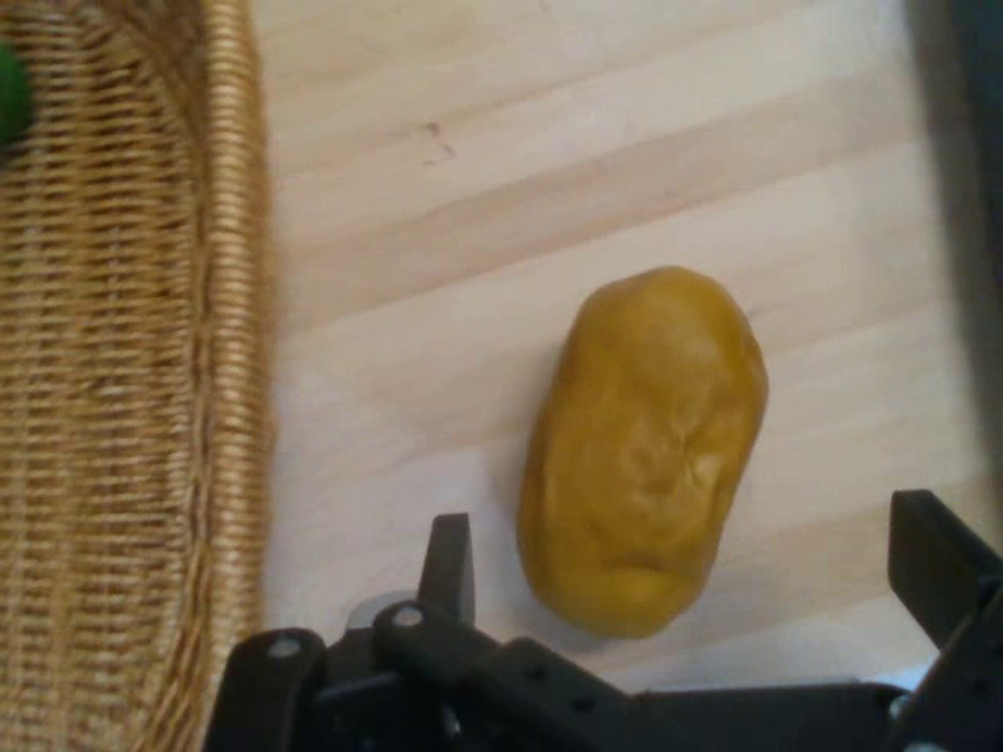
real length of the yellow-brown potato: 9cm.
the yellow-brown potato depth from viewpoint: 22cm.
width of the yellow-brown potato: 5cm.
